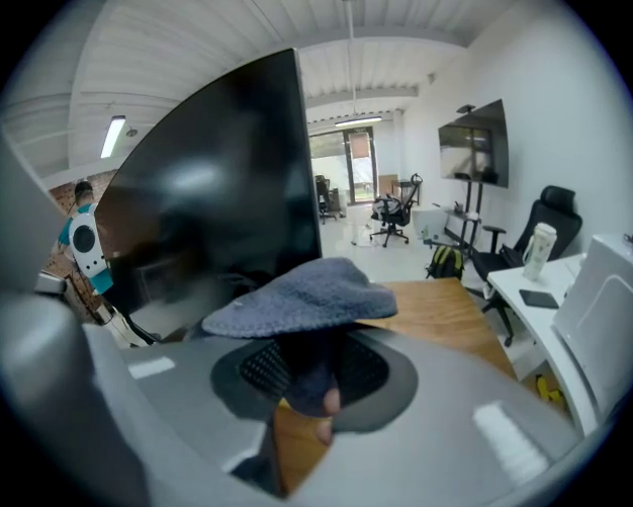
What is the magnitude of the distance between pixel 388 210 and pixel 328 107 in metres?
3.19

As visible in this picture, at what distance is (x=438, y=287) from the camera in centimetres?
40.3

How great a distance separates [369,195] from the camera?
4590 mm

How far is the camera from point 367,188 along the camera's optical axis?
451.2 cm

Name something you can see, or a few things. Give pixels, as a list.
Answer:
- dark screen [224,186]
- cloth [315,292]

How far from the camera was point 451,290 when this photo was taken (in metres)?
0.37

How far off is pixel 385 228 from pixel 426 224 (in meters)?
0.69

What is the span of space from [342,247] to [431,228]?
1495 millimetres

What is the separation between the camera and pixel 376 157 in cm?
386.0

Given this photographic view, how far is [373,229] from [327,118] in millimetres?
3602

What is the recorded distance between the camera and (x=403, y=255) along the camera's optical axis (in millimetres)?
1857

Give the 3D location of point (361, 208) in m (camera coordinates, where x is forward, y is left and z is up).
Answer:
(4.285, -1.331, 1.311)

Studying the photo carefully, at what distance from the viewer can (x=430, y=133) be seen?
6.412ft

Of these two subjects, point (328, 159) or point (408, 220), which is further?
point (328, 159)

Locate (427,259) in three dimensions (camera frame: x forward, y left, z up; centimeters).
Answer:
(167.6, -139.5, -8.6)

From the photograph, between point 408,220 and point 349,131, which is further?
point 349,131

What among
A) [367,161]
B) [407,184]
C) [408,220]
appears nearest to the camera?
[408,220]

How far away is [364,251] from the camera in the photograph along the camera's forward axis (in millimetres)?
2129
